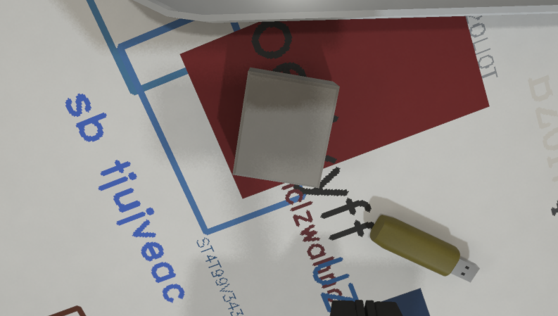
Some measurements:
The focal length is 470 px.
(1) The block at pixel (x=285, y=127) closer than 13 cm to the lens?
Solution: no
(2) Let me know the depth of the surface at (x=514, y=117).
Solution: 20.6 cm
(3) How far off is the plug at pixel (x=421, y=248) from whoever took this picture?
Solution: 20.9 cm
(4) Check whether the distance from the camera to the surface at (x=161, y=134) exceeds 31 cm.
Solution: no
